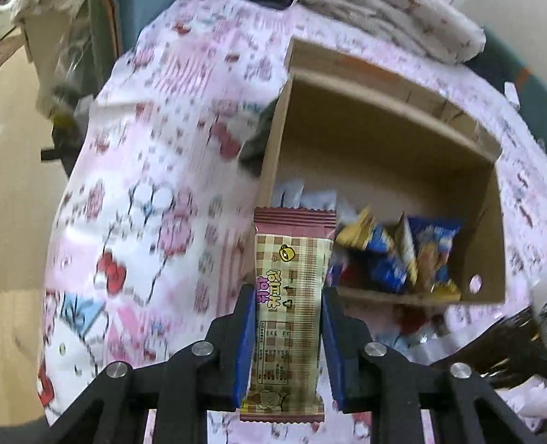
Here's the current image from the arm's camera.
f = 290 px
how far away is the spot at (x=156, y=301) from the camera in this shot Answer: ~240 mm
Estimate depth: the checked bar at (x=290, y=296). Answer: ~115 mm
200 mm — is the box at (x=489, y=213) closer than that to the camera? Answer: no
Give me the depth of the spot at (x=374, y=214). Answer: ~332 mm
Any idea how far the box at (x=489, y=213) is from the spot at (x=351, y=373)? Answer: ~325 mm
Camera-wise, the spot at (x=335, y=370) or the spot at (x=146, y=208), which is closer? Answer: the spot at (x=335, y=370)
